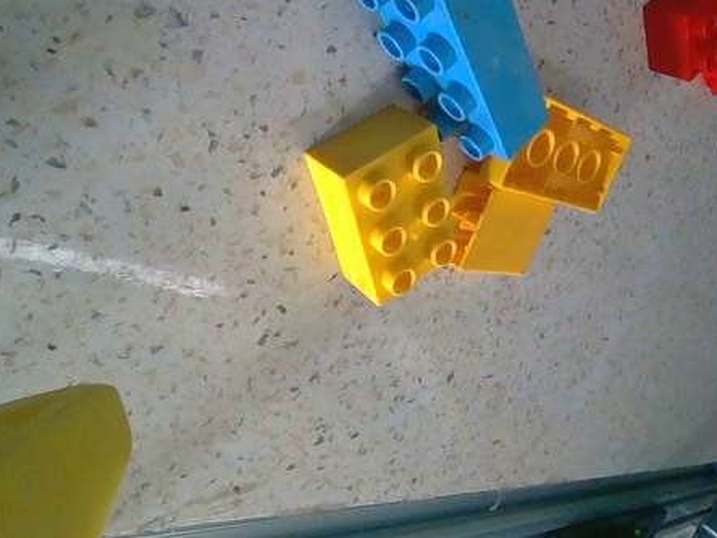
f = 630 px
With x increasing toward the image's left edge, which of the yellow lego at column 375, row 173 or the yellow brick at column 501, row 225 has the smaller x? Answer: the yellow brick
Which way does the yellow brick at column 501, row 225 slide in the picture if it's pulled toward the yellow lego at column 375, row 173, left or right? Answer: left
